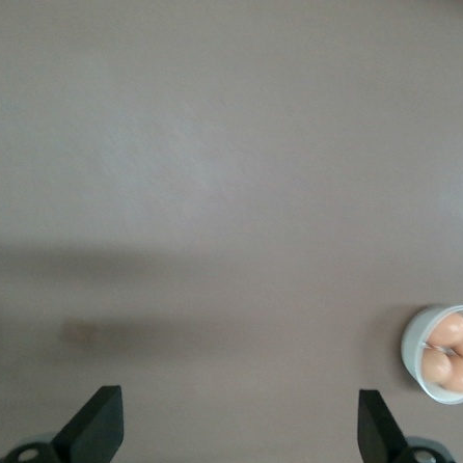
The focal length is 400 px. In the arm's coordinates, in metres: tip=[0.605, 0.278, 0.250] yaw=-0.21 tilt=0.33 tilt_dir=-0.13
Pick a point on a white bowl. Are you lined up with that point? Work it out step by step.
White bowl: pixel (418, 329)
Spot straight below the gripper: (176, 289)
Gap right in the image ≈ 0.276 m
Gap up in the image ≈ -0.064 m
Image right, in the arm's axes = (cos(yaw), sin(yaw)) = (cos(-0.21), sin(-0.21)) = (0.978, -0.208)
Image up, in the arm's axes = (-sin(yaw), cos(yaw)) = (0.208, 0.978)
Move = gap right × image right + gap up × image up = 0.276 × (0.978, -0.208) + (-0.064) × (0.208, 0.978) = (0.257, -0.120) m
New position = tip + move = (0.605, 0.278) + (0.257, -0.120) = (0.862, 0.158) m
Distance to move = √(0.257² + (-0.120)²) = 0.284 m
Lined up (within 0.02 m)? 0.284 ≥ 0.02, so no
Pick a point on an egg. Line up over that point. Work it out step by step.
Egg: pixel (451, 331)
Spot straight below the gripper: (176, 289)
Gap right in the image ≈ 0.308 m
Gap up in the image ≈ -0.065 m
Image right, in the arm's axes = (cos(yaw), sin(yaw)) = (cos(-0.21), sin(-0.21)) = (0.978, -0.208)
Image up, in the arm's axes = (-sin(yaw), cos(yaw)) = (0.208, 0.978)
Move = gap right × image right + gap up × image up = 0.308 × (0.978, -0.208) + (-0.065) × (0.208, 0.978) = (0.288, -0.128) m
New position = tip + move = (0.605, 0.278) + (0.288, -0.128) = (0.893, 0.150) m
Distance to move = √(0.288² + (-0.128)²) = 0.315 m
Lined up before the move (within 0.02 m)? 0.315 ≥ 0.02, so no
